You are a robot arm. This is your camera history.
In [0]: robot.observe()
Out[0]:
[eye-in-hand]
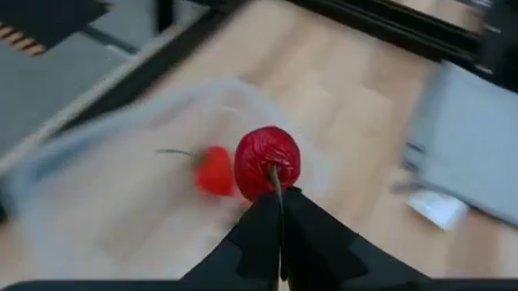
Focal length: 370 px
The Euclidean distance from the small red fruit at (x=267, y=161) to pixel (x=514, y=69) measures 463 millimeters.
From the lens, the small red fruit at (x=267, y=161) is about 116 millimeters away.
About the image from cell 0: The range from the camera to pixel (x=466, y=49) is 479 millimeters.
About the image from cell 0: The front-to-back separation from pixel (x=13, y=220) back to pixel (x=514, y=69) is 181 millimeters.
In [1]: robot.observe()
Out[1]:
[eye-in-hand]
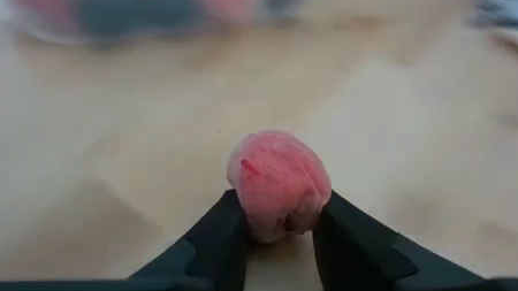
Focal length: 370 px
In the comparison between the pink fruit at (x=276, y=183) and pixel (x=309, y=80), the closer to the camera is the pink fruit at (x=276, y=183).
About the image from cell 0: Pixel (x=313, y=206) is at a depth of 94 millimeters.
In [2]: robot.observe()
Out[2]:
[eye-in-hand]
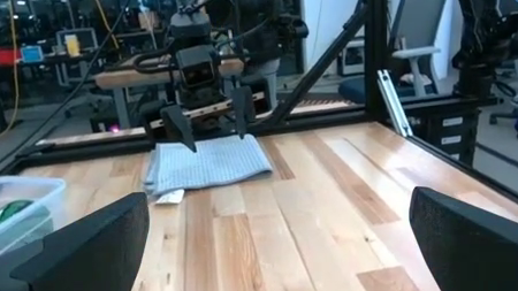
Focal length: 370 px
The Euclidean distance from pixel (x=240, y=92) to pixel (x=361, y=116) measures 377 millimeters.
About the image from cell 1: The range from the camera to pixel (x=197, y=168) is 124 millimeters.
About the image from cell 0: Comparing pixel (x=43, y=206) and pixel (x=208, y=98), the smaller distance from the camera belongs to pixel (x=43, y=206).
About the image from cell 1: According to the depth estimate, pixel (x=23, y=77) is 138 millimeters from the camera.
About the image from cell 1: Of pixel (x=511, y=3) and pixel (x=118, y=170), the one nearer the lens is pixel (x=118, y=170).
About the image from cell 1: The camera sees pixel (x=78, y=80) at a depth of 143 millimeters.
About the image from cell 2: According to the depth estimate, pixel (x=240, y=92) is 527 millimeters from the camera.
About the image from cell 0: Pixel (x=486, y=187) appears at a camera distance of 351 millimeters.
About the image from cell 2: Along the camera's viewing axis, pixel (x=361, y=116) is 810 millimeters out.
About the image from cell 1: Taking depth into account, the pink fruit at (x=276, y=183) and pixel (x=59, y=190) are 68 millimeters apart.
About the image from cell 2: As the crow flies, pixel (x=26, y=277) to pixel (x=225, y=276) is 336 millimeters.
